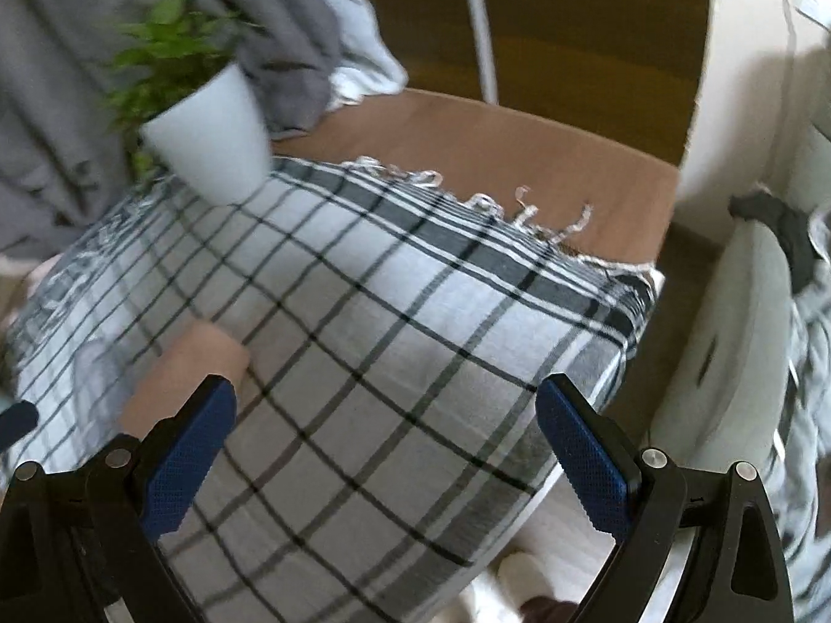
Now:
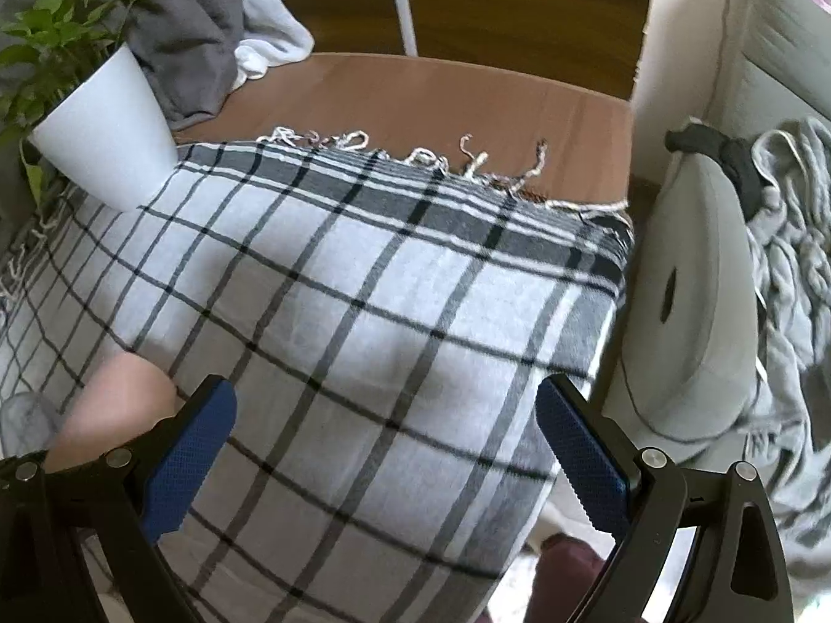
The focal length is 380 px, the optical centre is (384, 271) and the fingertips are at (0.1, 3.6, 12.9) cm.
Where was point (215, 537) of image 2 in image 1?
[244, 484]
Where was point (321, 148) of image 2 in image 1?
[398, 181]
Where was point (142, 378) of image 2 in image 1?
[214, 347]
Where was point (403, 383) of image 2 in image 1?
[427, 387]
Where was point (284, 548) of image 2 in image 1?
[297, 504]
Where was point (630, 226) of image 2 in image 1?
[652, 286]
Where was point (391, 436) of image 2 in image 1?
[408, 427]
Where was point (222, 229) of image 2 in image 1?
[303, 237]
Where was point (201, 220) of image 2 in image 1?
[286, 226]
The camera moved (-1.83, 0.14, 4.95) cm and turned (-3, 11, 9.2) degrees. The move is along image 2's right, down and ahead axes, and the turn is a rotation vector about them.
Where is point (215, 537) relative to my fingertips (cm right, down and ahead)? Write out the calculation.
Match in image 1: (244, 484)
Lens distortion: too large to triangulate
Depth: about 17.1 cm
Right of the camera: about -10.3 cm
Down from the camera: about 16.1 cm
From the fingertips = (right, down, depth) - fingertips = (-10.3, 16.1, 17.1) - (0.1, 3.6, 12.9) = (-10.4, 12.5, 4.2) cm
Is that point where the fingertips would close? no
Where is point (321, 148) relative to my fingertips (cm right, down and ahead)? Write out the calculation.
Match in image 1: (398, 181)
Lens distortion: too large to triangulate
Depth: about 31.3 cm
Right of the camera: about -5.5 cm
Down from the camera: about -10.7 cm
From the fingertips = (right, down, depth) - fingertips = (-5.5, -10.7, 31.3) - (0.1, 3.6, 12.9) = (-5.6, -14.3, 18.4) cm
Is that point where the fingertips would close? no
